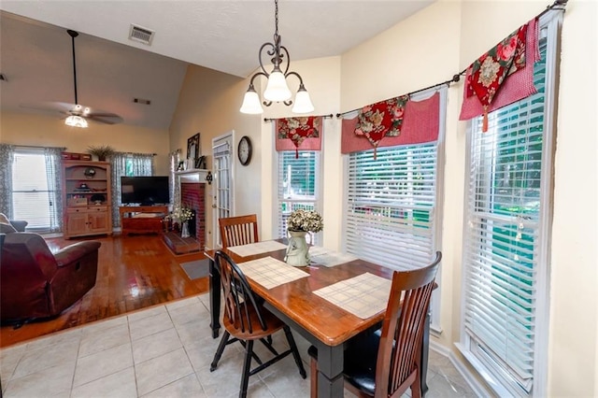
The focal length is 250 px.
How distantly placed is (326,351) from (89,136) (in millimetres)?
7734

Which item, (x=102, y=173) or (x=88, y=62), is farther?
(x=102, y=173)

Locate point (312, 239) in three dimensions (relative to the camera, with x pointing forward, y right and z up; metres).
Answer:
(2.88, 0.16, -0.47)

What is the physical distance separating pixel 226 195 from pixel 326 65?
7.89 ft

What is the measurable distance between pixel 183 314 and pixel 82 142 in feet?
20.0

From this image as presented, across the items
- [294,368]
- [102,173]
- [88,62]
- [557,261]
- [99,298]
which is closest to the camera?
[557,261]

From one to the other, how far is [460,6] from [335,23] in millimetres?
934

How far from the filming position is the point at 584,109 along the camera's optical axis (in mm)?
936

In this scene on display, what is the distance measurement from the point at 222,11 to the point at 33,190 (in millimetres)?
6641

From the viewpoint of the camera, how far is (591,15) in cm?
92

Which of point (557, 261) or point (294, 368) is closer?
point (557, 261)

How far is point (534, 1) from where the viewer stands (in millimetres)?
1180

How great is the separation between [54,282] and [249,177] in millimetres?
2138

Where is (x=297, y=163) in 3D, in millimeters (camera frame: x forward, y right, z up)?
(2936, -17, 417)

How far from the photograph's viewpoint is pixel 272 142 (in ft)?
9.66

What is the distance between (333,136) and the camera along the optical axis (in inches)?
107

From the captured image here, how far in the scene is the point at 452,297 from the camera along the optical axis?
1.80 m

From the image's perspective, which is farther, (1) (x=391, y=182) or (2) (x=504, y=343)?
(1) (x=391, y=182)

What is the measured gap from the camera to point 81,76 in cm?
496

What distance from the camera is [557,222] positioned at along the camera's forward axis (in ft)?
3.43

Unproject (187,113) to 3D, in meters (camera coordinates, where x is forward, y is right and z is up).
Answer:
(5.71, -2.59, 1.98)

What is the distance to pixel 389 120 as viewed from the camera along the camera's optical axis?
2.11m

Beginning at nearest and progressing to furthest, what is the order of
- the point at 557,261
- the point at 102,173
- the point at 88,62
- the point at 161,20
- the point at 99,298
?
the point at 557,261
the point at 161,20
the point at 99,298
the point at 88,62
the point at 102,173
